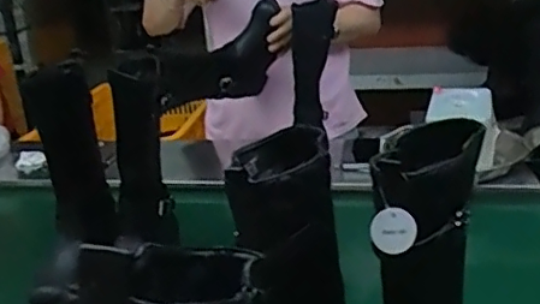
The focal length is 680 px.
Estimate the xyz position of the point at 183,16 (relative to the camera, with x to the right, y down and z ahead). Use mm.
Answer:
(-203, -319, 1586)

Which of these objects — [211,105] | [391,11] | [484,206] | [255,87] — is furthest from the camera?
[391,11]

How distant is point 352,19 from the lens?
1.459m

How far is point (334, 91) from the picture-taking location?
149.9 cm

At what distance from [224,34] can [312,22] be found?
25.3 centimetres

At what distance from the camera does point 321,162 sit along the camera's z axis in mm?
496

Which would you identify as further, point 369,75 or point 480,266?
point 369,75

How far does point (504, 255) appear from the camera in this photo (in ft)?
4.007

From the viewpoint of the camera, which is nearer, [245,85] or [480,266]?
[480,266]

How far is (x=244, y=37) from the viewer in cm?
135.5

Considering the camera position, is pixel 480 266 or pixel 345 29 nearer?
pixel 480 266

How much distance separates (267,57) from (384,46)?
130.6 centimetres

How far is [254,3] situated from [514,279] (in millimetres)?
724

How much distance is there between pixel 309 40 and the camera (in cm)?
121.2

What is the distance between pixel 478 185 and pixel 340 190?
23.6 cm

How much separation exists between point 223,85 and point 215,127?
1.074 feet

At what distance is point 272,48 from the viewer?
4.380 feet

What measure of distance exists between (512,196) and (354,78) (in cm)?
131.2

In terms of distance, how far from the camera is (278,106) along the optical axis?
1475 mm

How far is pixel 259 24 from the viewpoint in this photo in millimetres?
1373

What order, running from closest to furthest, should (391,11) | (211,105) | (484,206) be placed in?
(484,206), (211,105), (391,11)

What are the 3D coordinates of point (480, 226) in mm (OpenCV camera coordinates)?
(374, 132, 1202)

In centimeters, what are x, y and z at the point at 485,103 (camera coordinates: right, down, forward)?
(37.9, -8.5, 119.1)
